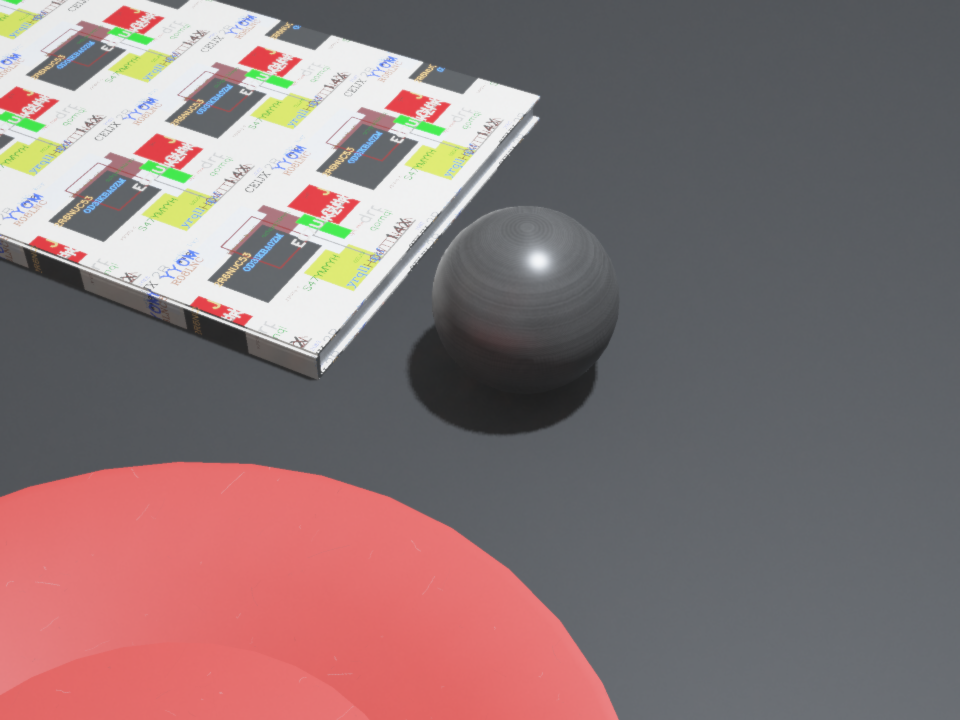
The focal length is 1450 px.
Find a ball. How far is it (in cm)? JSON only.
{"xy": [525, 299], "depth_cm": 41.1}
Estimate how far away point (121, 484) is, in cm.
40.1
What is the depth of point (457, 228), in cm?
50.8
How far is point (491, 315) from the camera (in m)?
0.41
